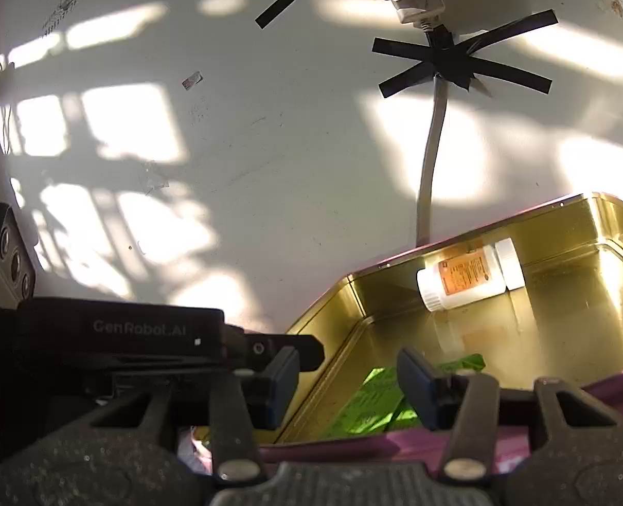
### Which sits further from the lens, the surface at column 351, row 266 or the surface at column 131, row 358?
the surface at column 351, row 266

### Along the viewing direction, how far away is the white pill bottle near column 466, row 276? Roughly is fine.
approximately 353 mm

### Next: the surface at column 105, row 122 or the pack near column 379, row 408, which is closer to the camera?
the pack near column 379, row 408

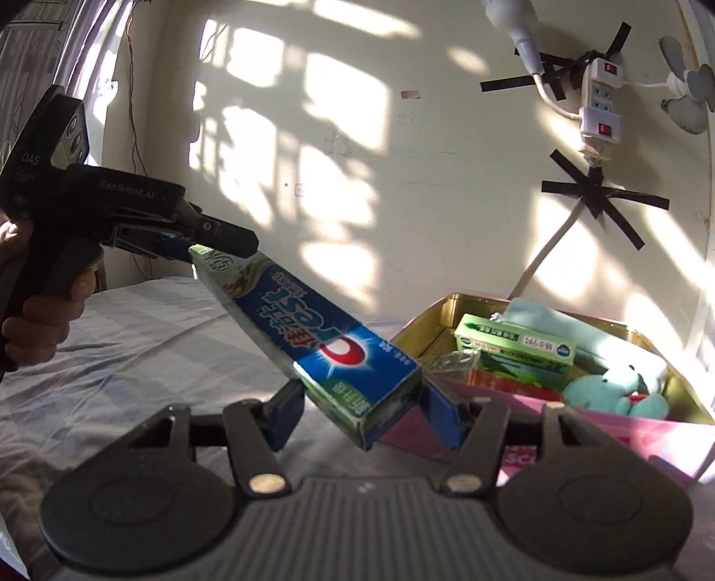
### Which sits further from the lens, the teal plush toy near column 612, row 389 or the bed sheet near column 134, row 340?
the bed sheet

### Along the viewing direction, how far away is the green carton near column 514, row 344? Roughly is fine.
approximately 304 mm

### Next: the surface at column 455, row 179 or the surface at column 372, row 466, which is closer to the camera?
the surface at column 372, row 466

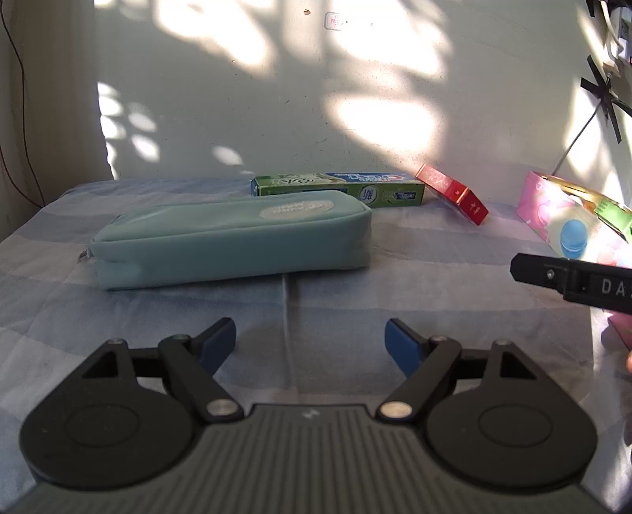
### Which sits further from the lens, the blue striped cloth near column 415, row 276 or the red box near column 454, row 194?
the red box

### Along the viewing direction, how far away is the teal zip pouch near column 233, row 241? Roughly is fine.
approximately 183 mm

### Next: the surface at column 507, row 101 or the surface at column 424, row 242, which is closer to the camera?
the surface at column 424, row 242

